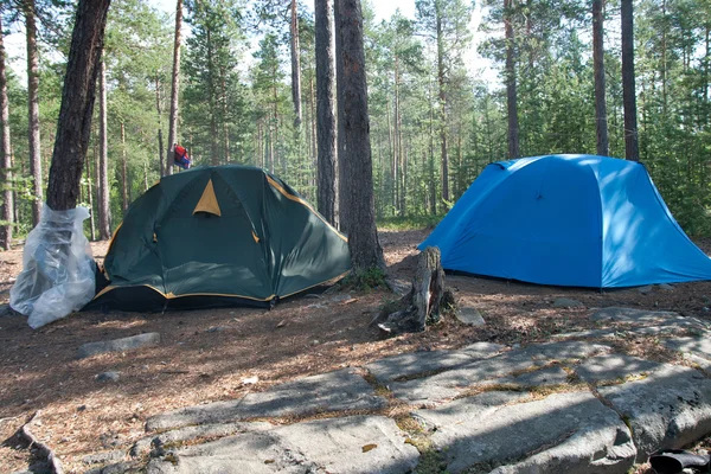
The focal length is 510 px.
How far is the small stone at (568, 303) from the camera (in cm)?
578.5
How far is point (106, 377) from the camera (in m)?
4.082
